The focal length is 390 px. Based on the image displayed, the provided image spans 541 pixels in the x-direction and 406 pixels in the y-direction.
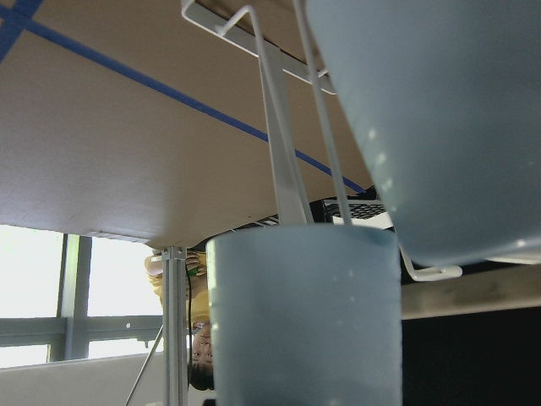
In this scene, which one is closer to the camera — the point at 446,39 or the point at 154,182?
the point at 446,39

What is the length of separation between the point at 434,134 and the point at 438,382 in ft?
1.719

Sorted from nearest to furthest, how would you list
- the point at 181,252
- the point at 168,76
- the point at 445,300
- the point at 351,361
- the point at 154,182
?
the point at 351,361
the point at 445,300
the point at 168,76
the point at 154,182
the point at 181,252

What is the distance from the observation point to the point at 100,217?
54.2cm

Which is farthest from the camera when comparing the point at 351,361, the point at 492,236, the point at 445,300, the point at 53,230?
the point at 53,230

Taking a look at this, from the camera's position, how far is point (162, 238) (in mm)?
671

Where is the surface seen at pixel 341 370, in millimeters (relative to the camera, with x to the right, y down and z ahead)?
(19, 45, 104)

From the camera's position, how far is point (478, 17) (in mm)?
79

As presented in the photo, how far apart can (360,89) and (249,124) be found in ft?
0.805

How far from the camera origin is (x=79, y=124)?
31.9cm

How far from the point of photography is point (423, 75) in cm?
8.6

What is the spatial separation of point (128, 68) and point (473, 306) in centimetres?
24.2

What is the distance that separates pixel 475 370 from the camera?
18.80 inches

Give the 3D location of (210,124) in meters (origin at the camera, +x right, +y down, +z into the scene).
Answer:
(-0.052, -0.066, 0.336)

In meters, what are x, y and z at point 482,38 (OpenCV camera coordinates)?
(0.043, -0.033, 0.079)

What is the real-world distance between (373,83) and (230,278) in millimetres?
67

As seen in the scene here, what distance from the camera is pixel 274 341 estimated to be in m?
0.105

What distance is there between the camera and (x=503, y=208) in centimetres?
8.0

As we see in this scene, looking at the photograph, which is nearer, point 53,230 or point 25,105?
point 25,105

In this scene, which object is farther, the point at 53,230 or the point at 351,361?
the point at 53,230

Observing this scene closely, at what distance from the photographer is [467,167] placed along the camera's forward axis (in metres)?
0.082

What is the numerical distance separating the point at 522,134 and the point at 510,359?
0.480m

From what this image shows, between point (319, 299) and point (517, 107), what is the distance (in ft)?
0.209
